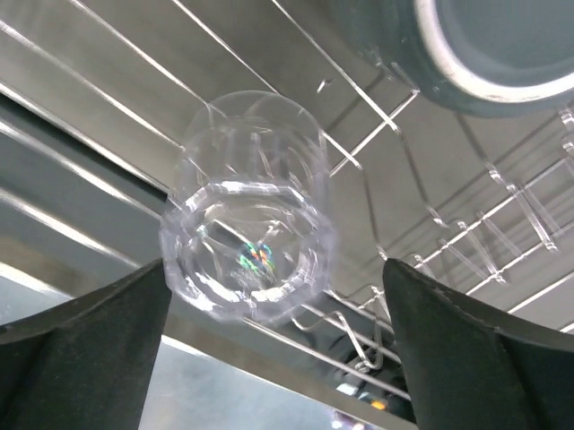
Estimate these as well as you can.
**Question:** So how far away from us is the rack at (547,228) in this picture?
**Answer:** about 11.0 inches

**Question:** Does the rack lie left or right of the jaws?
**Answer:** right

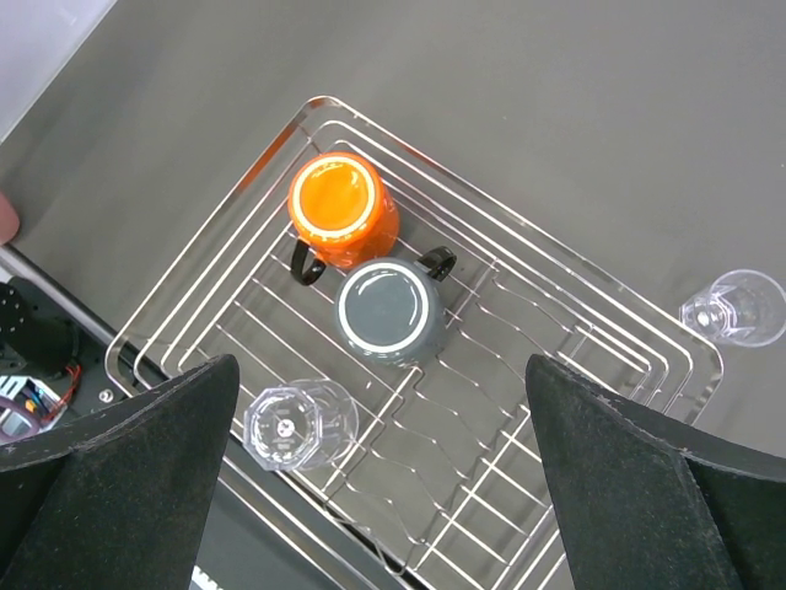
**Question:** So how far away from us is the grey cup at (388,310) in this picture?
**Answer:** about 14.9 inches

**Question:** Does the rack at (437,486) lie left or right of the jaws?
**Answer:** right

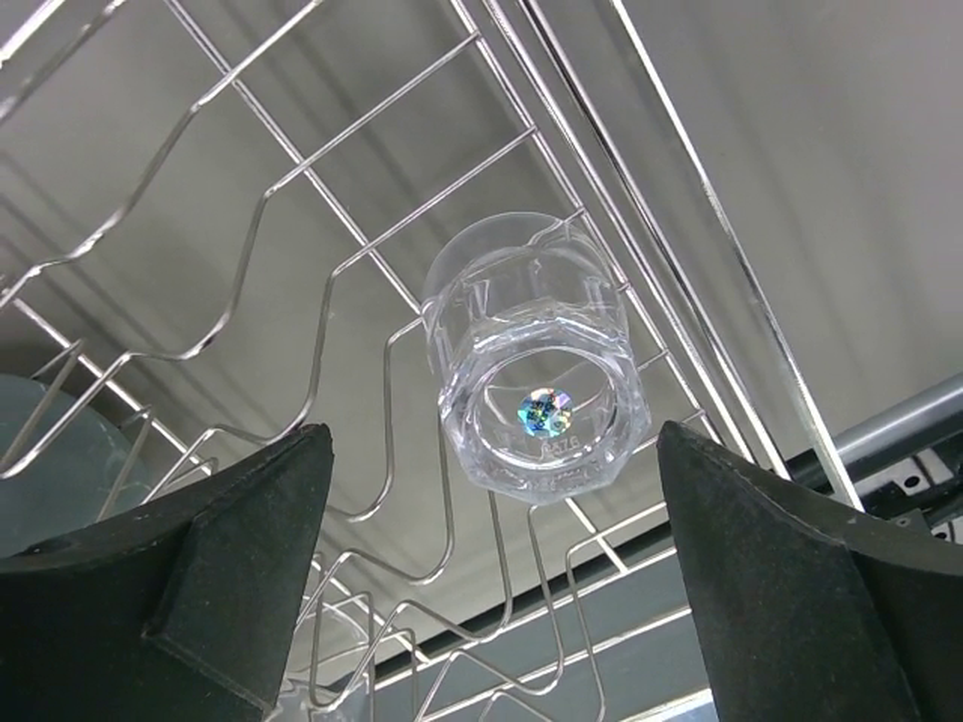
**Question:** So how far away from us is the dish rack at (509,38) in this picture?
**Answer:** about 7.1 inches

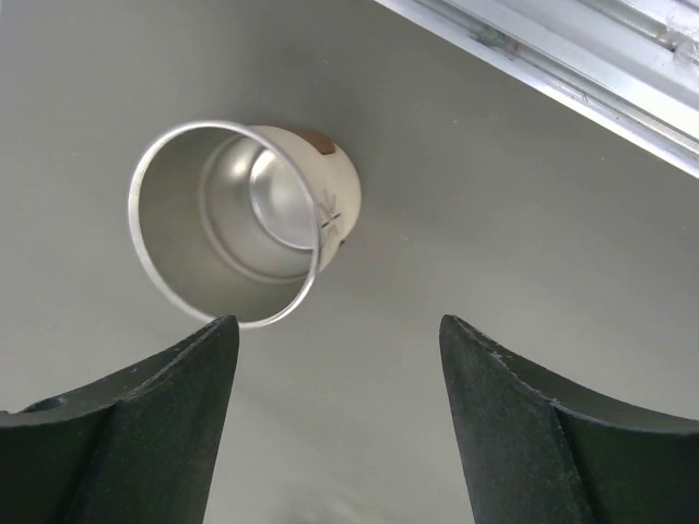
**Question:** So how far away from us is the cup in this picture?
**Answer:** about 9.0 inches

